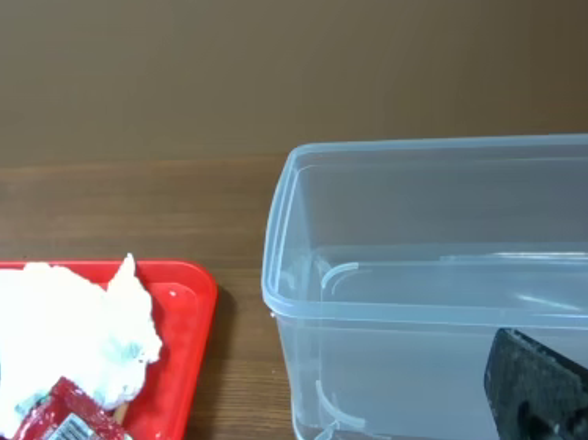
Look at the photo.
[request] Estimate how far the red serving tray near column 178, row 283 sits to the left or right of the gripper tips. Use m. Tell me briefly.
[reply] About 0.053 m to the left.
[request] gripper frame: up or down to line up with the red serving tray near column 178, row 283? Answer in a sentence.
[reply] Move the gripper down.
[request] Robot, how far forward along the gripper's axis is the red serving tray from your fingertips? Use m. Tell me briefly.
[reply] 0.262 m in the pointing direction.
